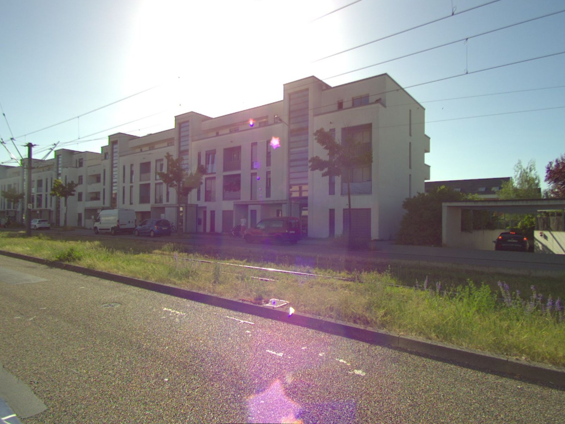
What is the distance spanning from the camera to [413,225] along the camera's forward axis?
22.4 metres

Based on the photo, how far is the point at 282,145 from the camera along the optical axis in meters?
31.1

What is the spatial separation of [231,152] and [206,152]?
2936mm

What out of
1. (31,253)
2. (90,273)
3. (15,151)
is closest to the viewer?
(90,273)

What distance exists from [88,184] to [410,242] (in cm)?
5354

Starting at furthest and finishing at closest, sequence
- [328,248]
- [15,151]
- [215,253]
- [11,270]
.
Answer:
[15,151], [328,248], [215,253], [11,270]

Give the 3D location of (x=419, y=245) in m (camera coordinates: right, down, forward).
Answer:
(8.45, 2.00, 22.47)

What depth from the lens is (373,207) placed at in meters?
26.2

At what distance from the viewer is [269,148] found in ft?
106

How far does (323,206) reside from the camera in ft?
93.8

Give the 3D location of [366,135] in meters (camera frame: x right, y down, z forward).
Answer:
(6.54, -5.88, 28.24)

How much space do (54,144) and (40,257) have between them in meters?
19.9

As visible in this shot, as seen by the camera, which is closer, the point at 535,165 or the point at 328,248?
the point at 328,248

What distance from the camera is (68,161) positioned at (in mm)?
58985

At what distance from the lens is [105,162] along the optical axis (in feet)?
164

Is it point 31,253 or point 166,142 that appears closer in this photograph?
point 31,253

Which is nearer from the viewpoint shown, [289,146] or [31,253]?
[31,253]

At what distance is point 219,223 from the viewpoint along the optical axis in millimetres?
35635

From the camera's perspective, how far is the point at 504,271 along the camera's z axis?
10863mm

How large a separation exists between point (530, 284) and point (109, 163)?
51.6 m

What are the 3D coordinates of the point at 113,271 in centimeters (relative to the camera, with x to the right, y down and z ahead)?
(-407, 140, 825)

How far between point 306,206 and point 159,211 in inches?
668

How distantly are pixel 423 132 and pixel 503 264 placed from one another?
25035mm
